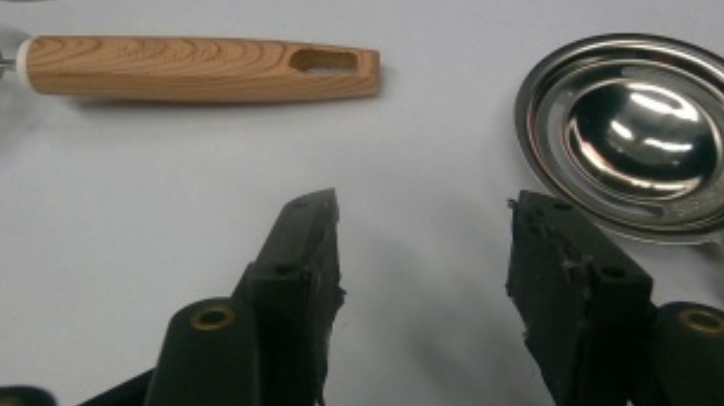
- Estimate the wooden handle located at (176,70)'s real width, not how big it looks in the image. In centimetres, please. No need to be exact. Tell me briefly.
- The true width of the wooden handle located at (176,70) is 2 centimeters.
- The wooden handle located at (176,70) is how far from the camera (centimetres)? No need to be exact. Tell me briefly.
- The camera is separated from the wooden handle located at (176,70) by 17 centimeters.
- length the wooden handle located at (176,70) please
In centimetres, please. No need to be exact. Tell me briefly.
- The physical length of the wooden handle located at (176,70) comes to roughly 12 centimeters.
